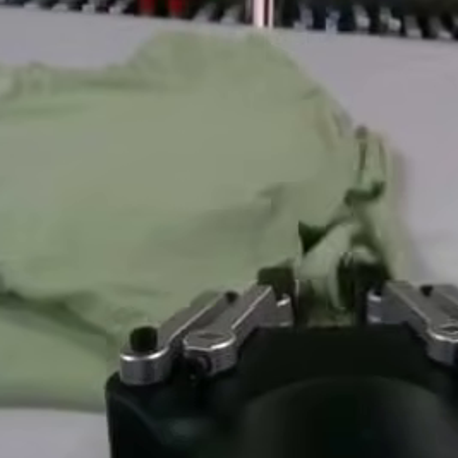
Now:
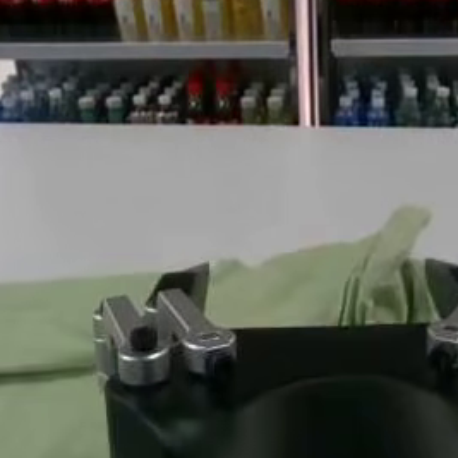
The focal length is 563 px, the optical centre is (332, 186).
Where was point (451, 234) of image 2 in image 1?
[394, 126]
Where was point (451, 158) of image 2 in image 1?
[398, 68]
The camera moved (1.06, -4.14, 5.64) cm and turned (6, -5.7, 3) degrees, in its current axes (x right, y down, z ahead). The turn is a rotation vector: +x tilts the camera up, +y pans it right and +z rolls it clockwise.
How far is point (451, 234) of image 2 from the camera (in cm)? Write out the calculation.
Same point in image 1: (394, 126)
Lens distortion: small
Without the rotation = (394, 126) rotated by (-6, 5.7, -3) degrees = (449, 180)
Parallax in y = 180 - 234 = -54 px
Pixels from centre = 180 - 186 = -6 px
Depth = (focal length * move down - pixels from centre * move ahead) / parallax = (563 * (-4.14) - (-6) * 5.64) / (-54) = (-2330.82 - (-33.84)) / (-54) = -2296.98 / (-54) = 42.5 cm
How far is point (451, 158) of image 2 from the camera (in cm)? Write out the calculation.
Same point in image 1: (398, 68)
Lens distortion: small
Without the rotation = (398, 68) rotated by (-6, 5.7, -3) degrees = (449, 122)
Parallax in y = 122 - 158 = -36 px
Pixels from centre = 122 - 186 = -64 px
Depth = (focal length * move down - pixels from centre * move ahead) / parallax = (563 * (-4.14) - (-64) * 5.64) / (-36) = (-2330.82 - (-360.96)) / (-36) = -1969.86 / (-36) = 54.7 cm
